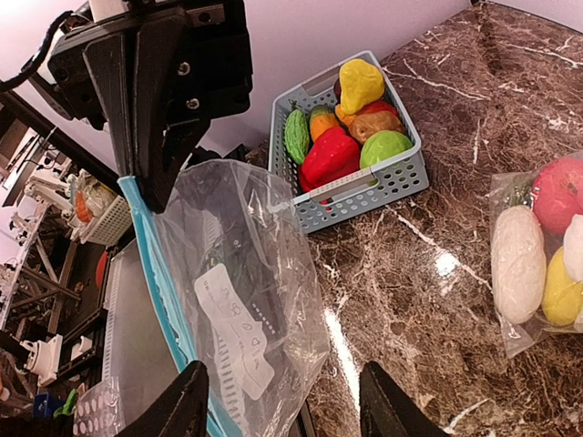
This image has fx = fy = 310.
I'd like the distance from the camera to the point at (513, 225). Tell me briefly. Somewhere near 0.23 m.
I'd like the distance from the camera to the point at (294, 82). Tell me briefly. Estimated at 0.63 m.
Could you figure out which of the point at (51, 273) and the point at (542, 142) is farther away? Tell me briefly. The point at (51, 273) is deeper.
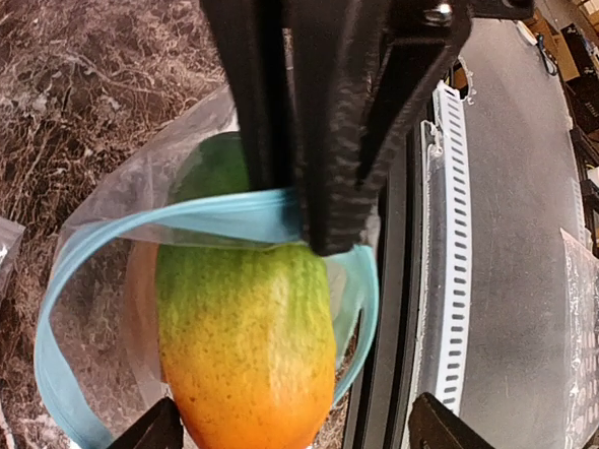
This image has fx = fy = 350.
I'd like the distance from the camera to the point at (85, 108). Tell me briefly. Somewhere near 0.18 m.
I'd like the distance from the camera to the point at (220, 440). Tell me briefly. Estimated at 0.08 m.
Could you figure out which of the point at (456, 367) and the point at (43, 18) is farther away? Tell me briefly. The point at (456, 367) is deeper.
